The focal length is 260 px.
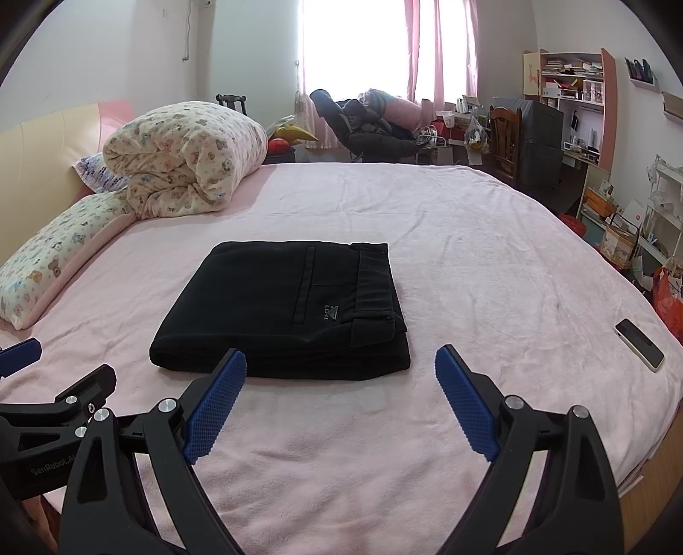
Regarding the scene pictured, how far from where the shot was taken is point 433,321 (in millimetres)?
345

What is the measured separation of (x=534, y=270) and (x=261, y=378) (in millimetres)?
541

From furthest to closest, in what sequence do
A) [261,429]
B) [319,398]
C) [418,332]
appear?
[418,332], [319,398], [261,429]

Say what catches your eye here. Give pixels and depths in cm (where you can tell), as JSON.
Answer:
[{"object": "pants", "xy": [290, 307], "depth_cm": 31.1}, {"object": "phone", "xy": [639, 344]}]

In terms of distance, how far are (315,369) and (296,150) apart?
90.54 inches

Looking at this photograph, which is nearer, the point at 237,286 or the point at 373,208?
the point at 237,286

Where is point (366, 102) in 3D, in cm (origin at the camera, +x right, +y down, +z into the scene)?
(17.3, -115.7, 145.4)

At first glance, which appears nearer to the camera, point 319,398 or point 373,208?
point 319,398

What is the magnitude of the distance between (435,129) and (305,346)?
7.505ft

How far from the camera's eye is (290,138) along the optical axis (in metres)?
1.81

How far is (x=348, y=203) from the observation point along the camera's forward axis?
740 millimetres

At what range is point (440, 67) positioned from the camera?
1.77m

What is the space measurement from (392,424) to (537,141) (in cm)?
201.4

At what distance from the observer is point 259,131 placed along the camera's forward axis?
1.04 m

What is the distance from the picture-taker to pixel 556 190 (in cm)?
155.3

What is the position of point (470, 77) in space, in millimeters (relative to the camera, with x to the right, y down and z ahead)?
(1309, -2008, 1814)

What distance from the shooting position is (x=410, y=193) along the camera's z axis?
2.702ft

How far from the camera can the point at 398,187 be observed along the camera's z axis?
2.858 feet
